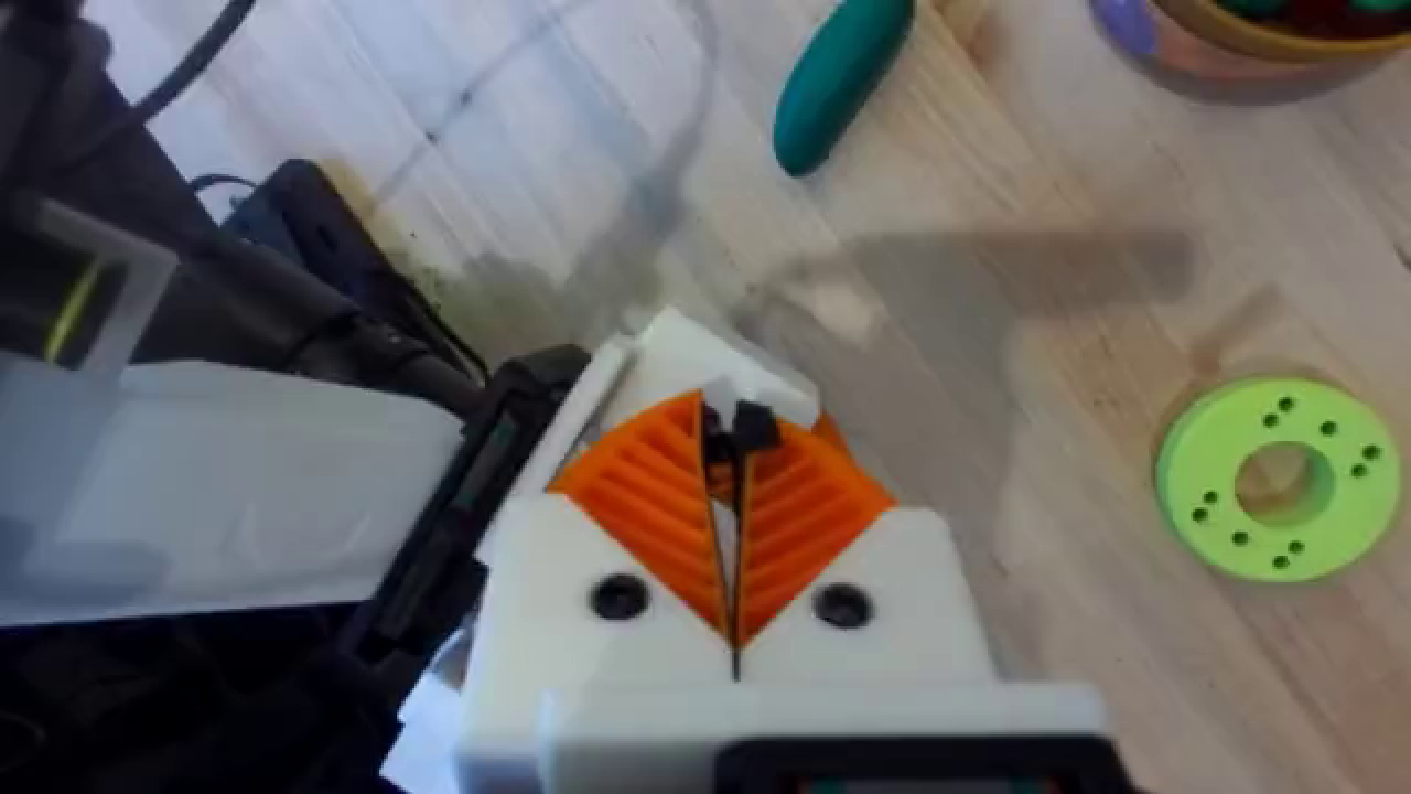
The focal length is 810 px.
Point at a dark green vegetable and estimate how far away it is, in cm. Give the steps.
Location: (838, 78)
Edge pixels: (802, 53), (867, 98)
Size in pixels = √((867 − 802)² + (98 − 53)²) = 79 px
Real size ≈ 3.4 cm
Distance = focal length × real size / size in pixels = 810 × 3.4 / 79 = 34.9 cm
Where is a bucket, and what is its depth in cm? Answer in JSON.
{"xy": [1257, 34], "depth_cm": 24.9}
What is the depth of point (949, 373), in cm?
37.8
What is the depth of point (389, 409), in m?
0.205
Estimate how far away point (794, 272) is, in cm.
38.5
